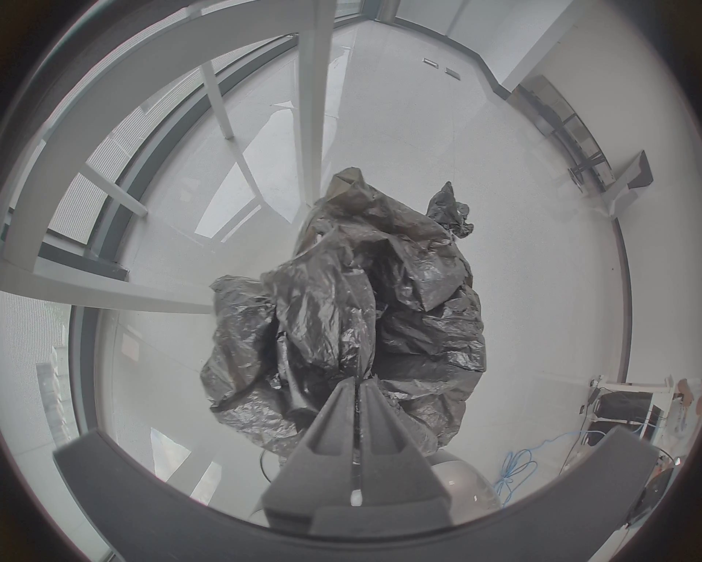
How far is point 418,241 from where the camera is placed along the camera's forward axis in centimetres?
14.5

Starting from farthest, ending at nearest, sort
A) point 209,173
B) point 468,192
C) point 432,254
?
point 468,192 > point 209,173 > point 432,254

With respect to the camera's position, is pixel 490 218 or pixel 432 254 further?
pixel 490 218

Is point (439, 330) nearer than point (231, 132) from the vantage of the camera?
Yes

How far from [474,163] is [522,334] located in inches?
25.37

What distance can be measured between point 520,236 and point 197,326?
1033mm

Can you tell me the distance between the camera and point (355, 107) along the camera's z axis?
20.45 inches

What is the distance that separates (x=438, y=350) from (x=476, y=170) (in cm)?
73.5

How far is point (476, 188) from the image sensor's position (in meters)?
0.547

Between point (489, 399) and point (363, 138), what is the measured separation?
2.905 feet

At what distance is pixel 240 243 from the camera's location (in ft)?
1.267

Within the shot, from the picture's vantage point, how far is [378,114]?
0.530 meters

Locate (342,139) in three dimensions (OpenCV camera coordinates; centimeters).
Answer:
(-3.2, -42.4, 48.1)

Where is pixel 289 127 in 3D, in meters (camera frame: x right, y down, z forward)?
(-0.191, -0.464, 0.457)

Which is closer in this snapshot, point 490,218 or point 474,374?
point 474,374

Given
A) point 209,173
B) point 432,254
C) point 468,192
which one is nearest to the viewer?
point 432,254

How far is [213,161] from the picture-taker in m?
0.399

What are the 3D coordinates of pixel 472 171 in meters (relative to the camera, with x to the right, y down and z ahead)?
(0.437, -0.404, 0.560)

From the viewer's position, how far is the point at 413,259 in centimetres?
14.1

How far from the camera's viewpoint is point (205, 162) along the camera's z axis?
1.293 feet

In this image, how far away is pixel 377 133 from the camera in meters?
0.509

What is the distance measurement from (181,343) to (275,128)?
0.634 m

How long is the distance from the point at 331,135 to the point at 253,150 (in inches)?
9.17
